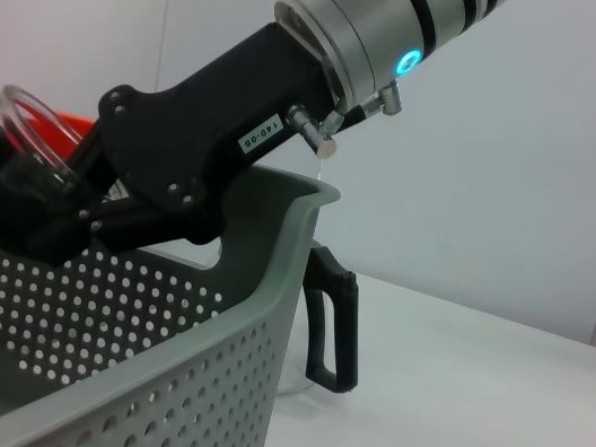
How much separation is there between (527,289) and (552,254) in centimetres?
5.3

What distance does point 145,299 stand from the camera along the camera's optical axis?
0.39 metres

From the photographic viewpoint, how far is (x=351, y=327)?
515 millimetres

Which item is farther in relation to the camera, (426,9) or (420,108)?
(420,108)

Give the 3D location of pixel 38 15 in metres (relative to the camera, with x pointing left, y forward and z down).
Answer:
(0.249, 0.675, -0.200)

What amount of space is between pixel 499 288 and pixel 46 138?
638mm

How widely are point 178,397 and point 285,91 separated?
5.77 inches

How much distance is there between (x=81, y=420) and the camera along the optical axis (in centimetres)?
16.1

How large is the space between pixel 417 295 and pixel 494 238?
12.2cm

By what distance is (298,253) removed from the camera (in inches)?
10.90

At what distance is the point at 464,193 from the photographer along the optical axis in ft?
2.90

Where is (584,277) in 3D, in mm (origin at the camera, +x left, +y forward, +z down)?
(-347, 839, 65)

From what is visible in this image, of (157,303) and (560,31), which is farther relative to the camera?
(560,31)

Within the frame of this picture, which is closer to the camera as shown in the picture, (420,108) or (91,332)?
(91,332)

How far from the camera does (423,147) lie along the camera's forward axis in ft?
2.94

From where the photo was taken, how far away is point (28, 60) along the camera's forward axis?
0.68 metres

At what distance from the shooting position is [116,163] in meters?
0.30
